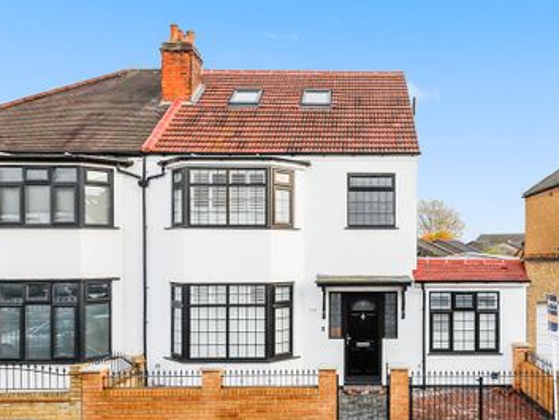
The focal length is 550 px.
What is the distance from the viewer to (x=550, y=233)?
20099 millimetres

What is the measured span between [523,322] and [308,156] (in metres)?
6.96

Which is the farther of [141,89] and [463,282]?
[141,89]

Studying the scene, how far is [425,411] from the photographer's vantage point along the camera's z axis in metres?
11.2

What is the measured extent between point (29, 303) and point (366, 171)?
867 cm

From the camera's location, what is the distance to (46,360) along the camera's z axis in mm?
13732

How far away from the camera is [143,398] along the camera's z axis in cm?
1101

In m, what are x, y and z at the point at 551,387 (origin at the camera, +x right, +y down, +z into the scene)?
(5.60, 3.65, 10.38)

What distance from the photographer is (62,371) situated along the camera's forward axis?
1364 centimetres

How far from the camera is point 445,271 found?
13.5 m

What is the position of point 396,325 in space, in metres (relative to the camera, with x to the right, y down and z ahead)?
(2.97, 2.93, 13.50)

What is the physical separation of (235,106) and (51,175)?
516cm

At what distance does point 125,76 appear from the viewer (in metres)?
19.2

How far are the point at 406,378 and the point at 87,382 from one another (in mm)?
6209

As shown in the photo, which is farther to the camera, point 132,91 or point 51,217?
point 132,91

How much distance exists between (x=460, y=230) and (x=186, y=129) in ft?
191

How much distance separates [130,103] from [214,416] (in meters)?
9.91

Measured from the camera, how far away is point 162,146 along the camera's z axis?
48.2 ft

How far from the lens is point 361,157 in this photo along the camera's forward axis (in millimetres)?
14146

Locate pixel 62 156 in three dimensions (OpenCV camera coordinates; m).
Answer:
(-4.97, -1.21, 14.09)

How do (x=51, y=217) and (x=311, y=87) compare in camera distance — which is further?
(x=311, y=87)
